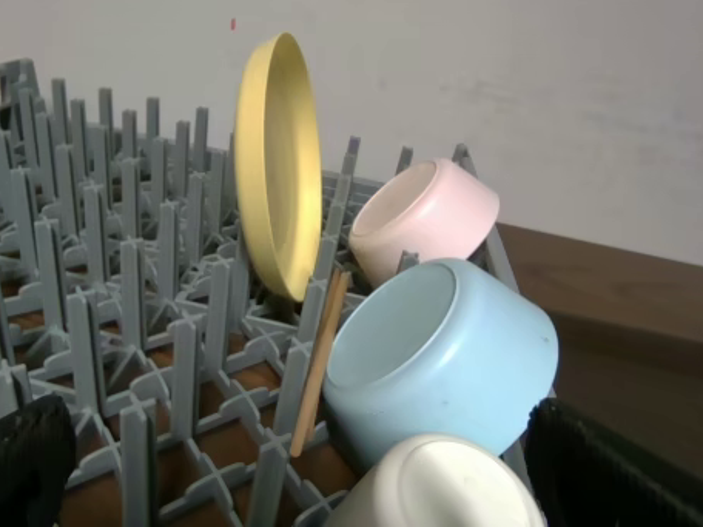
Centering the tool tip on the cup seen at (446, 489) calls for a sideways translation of 5 cm right.
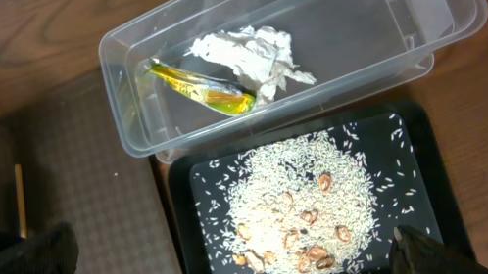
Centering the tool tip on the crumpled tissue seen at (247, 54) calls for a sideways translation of 2 cm right.
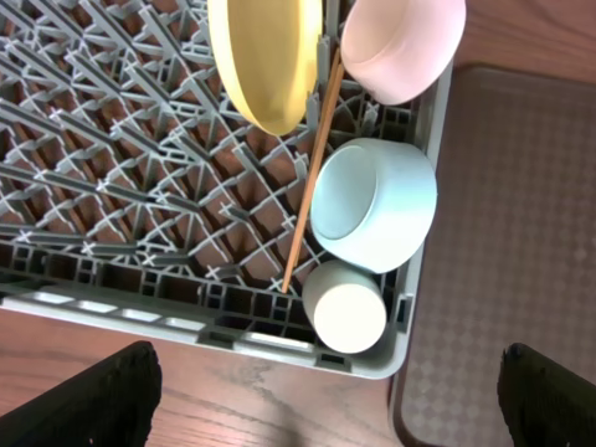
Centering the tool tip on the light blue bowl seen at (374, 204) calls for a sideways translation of 4 cm right.
